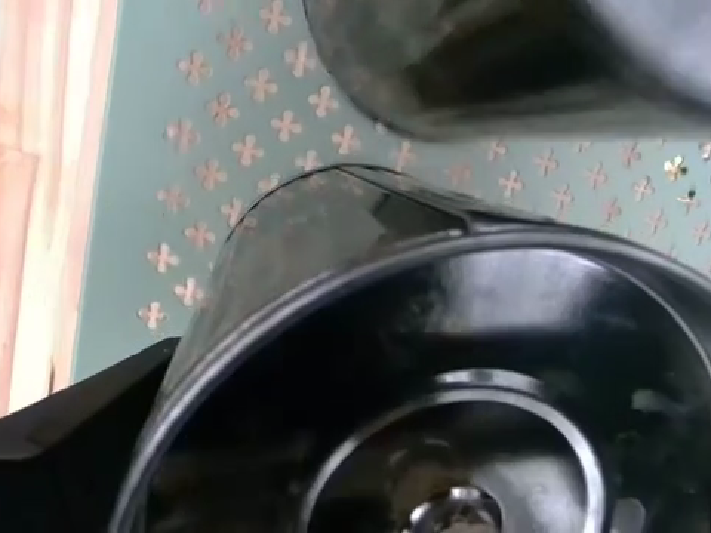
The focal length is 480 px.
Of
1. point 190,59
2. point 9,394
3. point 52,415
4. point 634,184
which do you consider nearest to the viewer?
point 52,415

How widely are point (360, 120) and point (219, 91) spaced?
80mm

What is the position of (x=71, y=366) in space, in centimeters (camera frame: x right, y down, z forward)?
(-17.1, 6.0, 27.9)

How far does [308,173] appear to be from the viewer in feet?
0.91

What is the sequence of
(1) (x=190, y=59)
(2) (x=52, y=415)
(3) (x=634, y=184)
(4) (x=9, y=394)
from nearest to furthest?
(2) (x=52, y=415) < (1) (x=190, y=59) < (4) (x=9, y=394) < (3) (x=634, y=184)

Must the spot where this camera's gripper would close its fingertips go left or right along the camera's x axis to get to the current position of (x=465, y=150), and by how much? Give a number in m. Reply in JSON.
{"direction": "right", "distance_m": 0.060}

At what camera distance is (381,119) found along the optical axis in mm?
277

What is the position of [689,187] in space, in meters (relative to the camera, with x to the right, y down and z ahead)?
(0.221, -0.052, 0.325)

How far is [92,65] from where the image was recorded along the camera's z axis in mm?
244

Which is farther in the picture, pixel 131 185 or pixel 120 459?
pixel 131 185

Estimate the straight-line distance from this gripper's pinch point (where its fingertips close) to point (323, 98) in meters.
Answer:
0.20

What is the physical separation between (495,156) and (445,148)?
33mm

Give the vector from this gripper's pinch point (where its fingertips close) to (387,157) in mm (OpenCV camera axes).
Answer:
(13, -84, 174)

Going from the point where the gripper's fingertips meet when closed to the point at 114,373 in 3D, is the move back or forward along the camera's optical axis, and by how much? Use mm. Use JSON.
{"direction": "back", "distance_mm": 30}

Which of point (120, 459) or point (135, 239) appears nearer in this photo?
point (120, 459)

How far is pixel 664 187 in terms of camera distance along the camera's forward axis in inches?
12.66

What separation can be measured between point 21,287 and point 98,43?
14.2 cm

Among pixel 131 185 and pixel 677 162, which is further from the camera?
pixel 677 162

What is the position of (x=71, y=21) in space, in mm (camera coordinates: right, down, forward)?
(-145, -126, 238)

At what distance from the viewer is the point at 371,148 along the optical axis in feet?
0.92

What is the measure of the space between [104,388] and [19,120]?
0.24 m

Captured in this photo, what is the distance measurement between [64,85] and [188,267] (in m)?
0.12

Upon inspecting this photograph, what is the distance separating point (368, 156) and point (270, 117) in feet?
0.20

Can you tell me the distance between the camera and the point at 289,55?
261mm

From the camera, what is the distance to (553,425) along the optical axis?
0.09m

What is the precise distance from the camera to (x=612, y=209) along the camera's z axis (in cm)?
31.8

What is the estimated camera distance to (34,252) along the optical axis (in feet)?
0.85
